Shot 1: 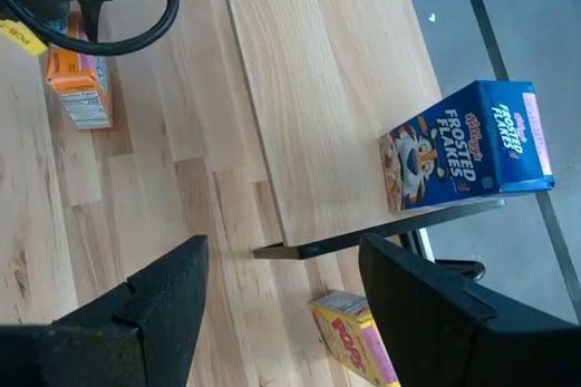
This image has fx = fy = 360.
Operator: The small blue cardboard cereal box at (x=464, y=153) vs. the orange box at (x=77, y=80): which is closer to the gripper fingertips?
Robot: The small blue cardboard cereal box.
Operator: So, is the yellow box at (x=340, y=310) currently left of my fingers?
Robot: Nope.
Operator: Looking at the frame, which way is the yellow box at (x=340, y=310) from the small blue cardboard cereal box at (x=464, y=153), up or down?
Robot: Down.
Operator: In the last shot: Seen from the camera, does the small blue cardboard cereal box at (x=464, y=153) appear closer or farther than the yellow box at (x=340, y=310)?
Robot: Closer.
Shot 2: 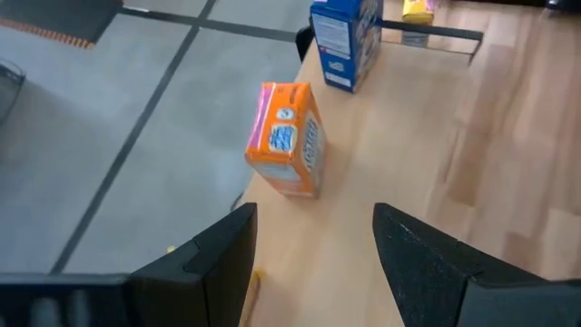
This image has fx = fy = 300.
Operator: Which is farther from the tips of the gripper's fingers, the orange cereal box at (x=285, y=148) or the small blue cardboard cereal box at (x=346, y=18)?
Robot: The small blue cardboard cereal box.
